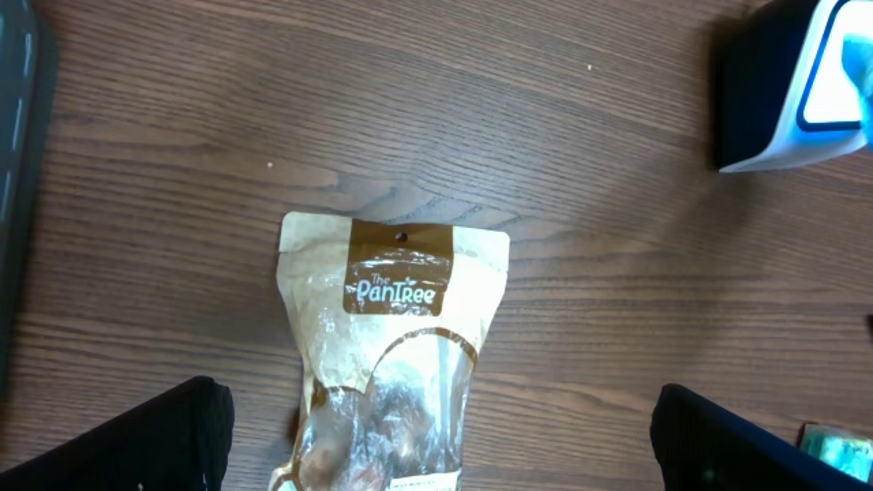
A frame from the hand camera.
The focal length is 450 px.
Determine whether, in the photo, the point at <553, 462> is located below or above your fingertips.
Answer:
Below.
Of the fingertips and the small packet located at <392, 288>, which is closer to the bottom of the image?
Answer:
The fingertips.
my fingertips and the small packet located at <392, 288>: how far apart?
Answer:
7.7 inches.
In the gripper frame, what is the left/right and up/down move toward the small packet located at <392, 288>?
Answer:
Left 1.2 inches, down 3.1 inches.
